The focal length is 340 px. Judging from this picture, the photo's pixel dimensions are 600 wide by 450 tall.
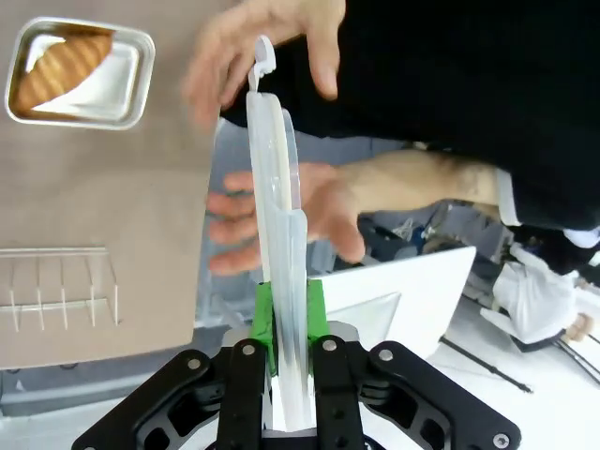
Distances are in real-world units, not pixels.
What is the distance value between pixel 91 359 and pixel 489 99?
2.289ft

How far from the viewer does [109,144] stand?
40.5cm

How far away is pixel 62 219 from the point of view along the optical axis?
0.392 m

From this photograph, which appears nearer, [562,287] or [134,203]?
[134,203]

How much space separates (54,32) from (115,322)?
17.40 inches

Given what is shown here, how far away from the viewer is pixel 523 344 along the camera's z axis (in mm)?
3678

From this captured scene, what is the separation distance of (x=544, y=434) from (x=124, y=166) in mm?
3270

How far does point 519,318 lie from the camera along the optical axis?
142.36 inches

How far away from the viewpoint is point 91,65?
305 millimetres

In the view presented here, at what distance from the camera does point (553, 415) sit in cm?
220.6

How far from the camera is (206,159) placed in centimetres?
50.6

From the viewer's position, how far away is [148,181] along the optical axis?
1.508 ft

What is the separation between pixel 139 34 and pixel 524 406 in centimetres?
351.1

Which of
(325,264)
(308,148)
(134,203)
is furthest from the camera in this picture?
(325,264)

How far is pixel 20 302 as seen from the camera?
0.372 meters

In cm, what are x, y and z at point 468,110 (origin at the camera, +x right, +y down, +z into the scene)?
(19.0, -14.0, 34.6)

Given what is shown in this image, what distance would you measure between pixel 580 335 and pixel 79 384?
4890mm

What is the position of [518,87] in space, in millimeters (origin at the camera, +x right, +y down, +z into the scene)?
(230, -153, 291)

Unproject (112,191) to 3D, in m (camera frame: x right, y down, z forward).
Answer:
(-0.272, -0.056, 0.429)

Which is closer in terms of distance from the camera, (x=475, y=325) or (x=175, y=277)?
(x=175, y=277)

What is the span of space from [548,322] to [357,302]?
3.710 metres

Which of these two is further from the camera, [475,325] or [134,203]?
[475,325]

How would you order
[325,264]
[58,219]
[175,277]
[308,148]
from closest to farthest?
[58,219], [175,277], [308,148], [325,264]
